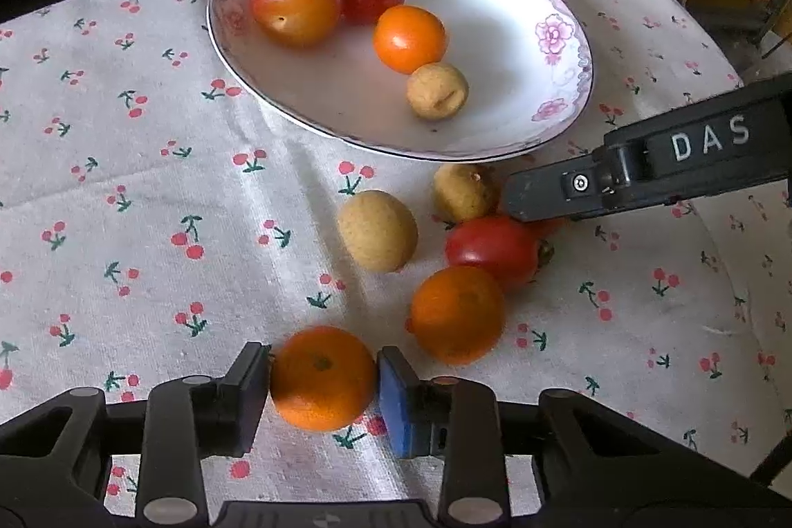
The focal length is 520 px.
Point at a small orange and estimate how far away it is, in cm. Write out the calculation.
Position in the image: (323, 379)
Opposite edges: (323, 326), (323, 432)
Span in pixels = 432 - 326 = 106 px
Actual span: about 3.0 cm
Depth = focal length * actual span / span in pixels = 520 * 3.0 / 106 = 14.7 cm
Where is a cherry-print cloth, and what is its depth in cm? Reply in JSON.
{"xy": [50, 186], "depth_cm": 19.2}
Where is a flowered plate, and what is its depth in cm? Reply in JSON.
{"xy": [501, 96], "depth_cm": 22.4}
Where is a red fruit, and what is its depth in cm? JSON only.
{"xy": [493, 248], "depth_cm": 17.3}
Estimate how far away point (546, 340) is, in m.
0.178
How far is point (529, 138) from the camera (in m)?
0.188
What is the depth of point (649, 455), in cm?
6.5
